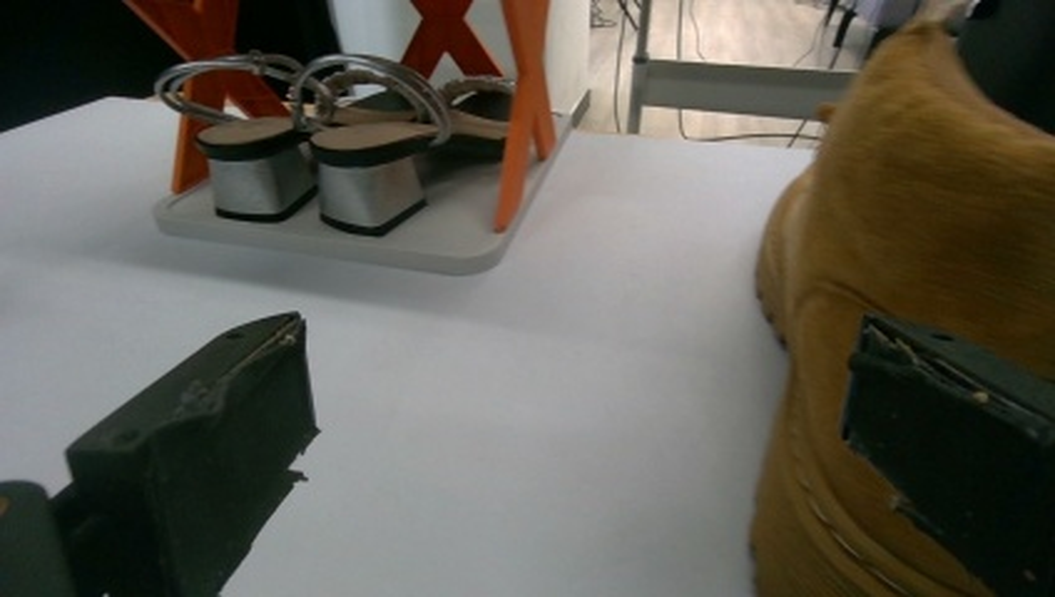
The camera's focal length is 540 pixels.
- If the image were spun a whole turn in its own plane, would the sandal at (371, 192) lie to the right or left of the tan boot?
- Left
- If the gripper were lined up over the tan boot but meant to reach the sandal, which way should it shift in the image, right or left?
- Left
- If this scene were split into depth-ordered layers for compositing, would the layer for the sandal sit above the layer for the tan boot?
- No
